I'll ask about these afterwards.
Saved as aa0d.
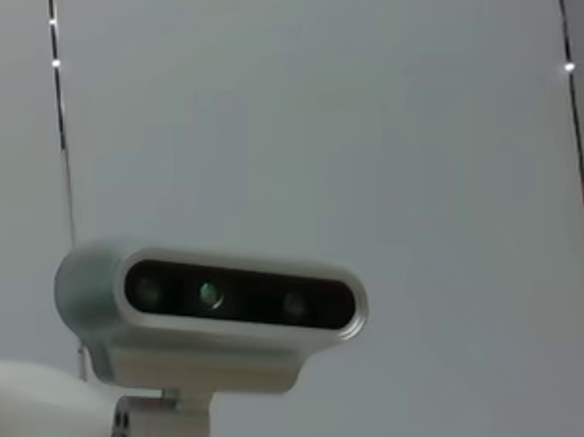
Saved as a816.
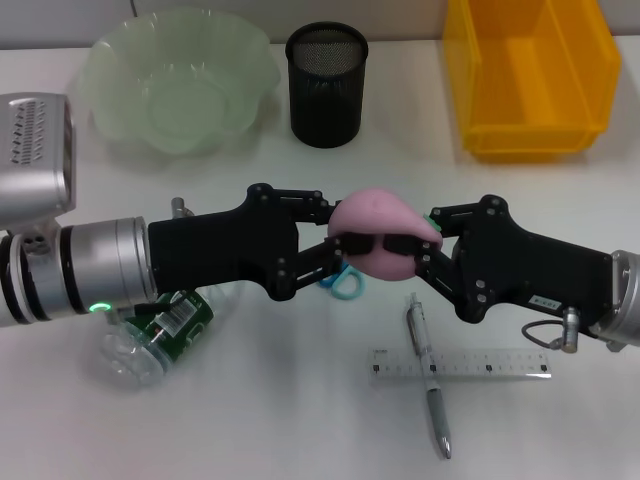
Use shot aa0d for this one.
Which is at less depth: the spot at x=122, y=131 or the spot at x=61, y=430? spot at x=61, y=430
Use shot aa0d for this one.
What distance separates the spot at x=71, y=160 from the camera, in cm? 84.1
